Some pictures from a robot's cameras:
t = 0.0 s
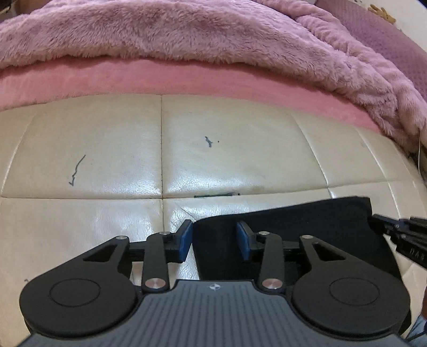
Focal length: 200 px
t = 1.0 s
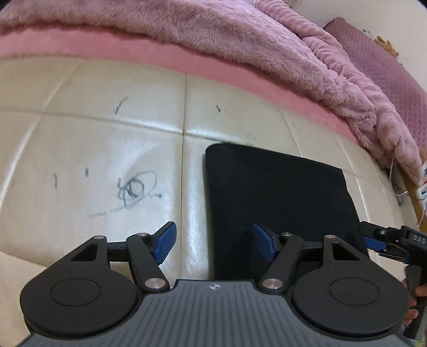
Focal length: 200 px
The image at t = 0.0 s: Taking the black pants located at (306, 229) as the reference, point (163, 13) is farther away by 5 cm.
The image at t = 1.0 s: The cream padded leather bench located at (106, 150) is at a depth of 19 cm.
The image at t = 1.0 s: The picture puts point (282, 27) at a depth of 91 cm.
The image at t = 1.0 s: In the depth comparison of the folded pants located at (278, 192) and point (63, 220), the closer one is point (63, 220).
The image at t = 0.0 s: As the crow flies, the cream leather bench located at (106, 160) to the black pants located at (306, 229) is 21 cm.
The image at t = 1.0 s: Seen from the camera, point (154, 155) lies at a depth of 21 cm.
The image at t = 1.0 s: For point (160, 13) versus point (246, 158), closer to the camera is point (246, 158).
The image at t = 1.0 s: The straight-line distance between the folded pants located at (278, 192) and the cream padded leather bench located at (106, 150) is 19 cm.
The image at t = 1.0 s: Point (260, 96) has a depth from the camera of 38 cm.
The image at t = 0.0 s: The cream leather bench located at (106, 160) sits 18 cm from the camera.
